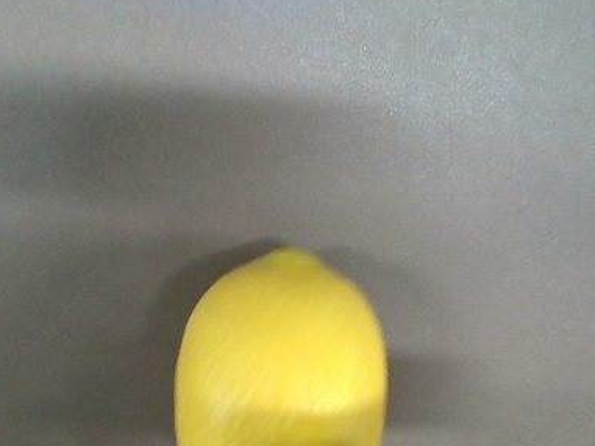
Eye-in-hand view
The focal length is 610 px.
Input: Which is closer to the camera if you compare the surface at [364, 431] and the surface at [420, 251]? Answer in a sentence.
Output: Of the two, the surface at [364, 431] and the surface at [420, 251], the one nearest the camera is the surface at [364, 431].
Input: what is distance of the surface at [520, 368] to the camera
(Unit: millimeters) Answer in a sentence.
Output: Looking through the camera, the surface at [520, 368] is about 200 mm away.
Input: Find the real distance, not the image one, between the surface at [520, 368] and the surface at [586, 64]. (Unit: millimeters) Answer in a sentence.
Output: In the real scene, the surface at [520, 368] and the surface at [586, 64] are separated by 100 mm, point to point.
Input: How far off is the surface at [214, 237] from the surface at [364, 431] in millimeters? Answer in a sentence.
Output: The straight-line distance between the surface at [364, 431] and the surface at [214, 237] is 75 mm.
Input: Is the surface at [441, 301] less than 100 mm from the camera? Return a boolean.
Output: false
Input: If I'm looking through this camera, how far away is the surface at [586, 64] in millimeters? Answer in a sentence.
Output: Along the camera's viewing axis, the surface at [586, 64] is 180 mm out.
